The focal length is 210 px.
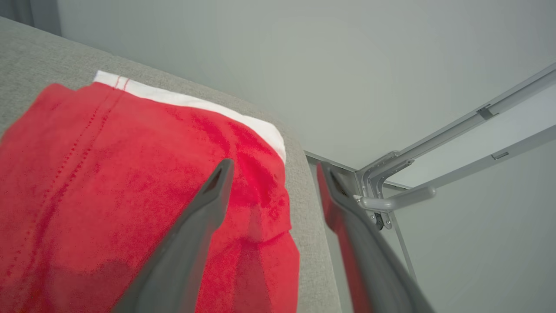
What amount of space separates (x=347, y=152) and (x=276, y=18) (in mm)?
469

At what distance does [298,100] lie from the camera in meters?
0.53

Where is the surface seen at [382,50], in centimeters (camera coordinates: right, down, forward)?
(21.2, -20.9, 42.3)

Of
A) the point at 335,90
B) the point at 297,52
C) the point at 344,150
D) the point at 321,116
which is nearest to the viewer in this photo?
the point at 297,52

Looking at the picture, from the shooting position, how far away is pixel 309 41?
0.41 meters

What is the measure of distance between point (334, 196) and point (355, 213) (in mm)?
10

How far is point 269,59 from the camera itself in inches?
17.32

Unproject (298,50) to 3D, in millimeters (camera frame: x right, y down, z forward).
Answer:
(43, -208, 424)

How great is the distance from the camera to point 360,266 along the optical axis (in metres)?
0.06

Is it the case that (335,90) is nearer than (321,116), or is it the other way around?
(335,90)

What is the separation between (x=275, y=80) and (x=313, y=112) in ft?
0.46

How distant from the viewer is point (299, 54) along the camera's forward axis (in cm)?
43.1

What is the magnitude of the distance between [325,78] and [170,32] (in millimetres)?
328

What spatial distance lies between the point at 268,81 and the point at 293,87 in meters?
0.06

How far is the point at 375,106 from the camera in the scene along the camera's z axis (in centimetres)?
54.4

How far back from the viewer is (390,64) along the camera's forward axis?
0.45 m

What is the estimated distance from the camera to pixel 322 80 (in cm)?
48.3

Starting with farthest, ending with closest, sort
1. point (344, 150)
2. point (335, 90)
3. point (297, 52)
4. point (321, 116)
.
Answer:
point (344, 150), point (321, 116), point (335, 90), point (297, 52)

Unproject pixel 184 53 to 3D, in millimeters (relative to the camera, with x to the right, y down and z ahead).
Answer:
(-185, -202, 423)

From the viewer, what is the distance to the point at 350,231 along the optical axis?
0.218 feet

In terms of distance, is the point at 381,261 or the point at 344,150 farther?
the point at 344,150

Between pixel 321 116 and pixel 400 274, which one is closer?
pixel 400 274

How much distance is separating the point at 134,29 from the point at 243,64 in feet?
0.68
